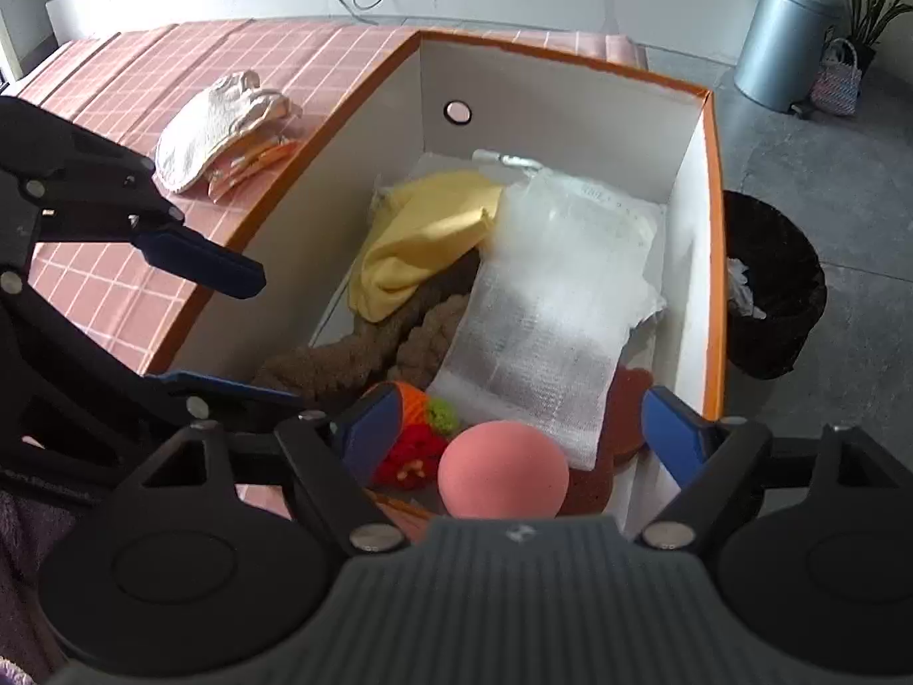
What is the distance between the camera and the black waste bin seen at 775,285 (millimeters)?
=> Approximately 671 millimeters
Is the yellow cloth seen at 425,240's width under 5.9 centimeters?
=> No
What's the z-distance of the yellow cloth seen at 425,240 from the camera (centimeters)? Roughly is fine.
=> Approximately 25 centimeters
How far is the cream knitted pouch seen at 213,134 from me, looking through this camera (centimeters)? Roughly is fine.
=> Approximately 35 centimeters
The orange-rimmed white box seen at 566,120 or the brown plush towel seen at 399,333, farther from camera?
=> The orange-rimmed white box
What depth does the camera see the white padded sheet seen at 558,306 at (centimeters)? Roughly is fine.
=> Approximately 26 centimeters
